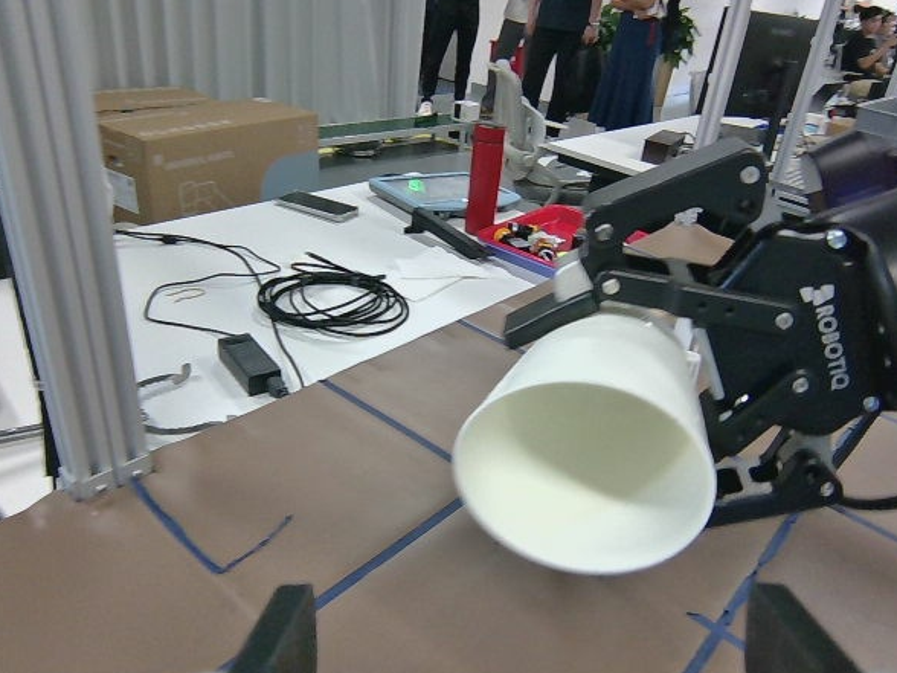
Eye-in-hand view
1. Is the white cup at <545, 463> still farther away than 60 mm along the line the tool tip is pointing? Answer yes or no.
yes
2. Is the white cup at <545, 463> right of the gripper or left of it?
right
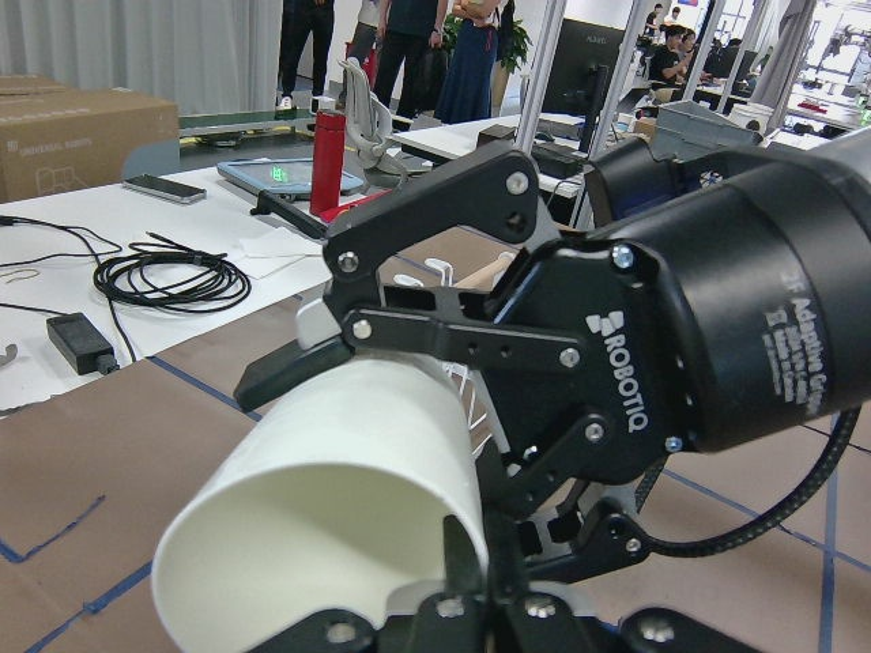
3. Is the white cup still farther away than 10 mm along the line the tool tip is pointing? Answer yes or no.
yes
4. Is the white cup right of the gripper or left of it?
left
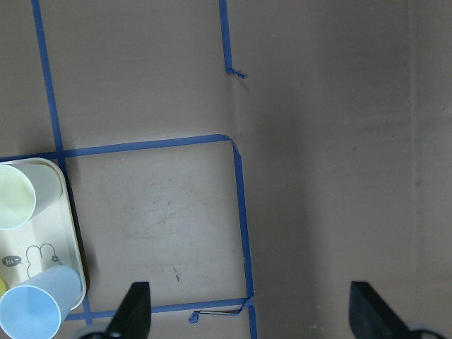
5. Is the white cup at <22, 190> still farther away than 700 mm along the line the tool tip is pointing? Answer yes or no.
no
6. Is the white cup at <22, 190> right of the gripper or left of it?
left
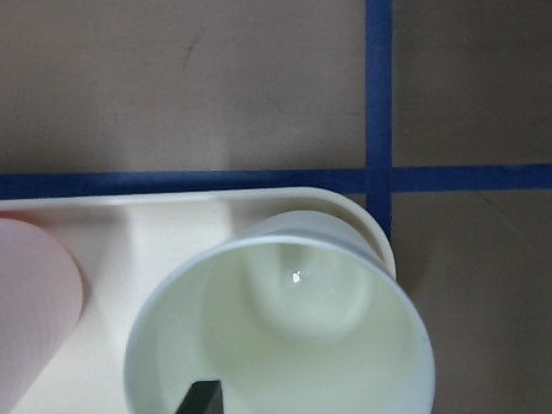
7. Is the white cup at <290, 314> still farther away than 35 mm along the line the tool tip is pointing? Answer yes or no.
yes
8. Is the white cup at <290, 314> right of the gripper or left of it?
left
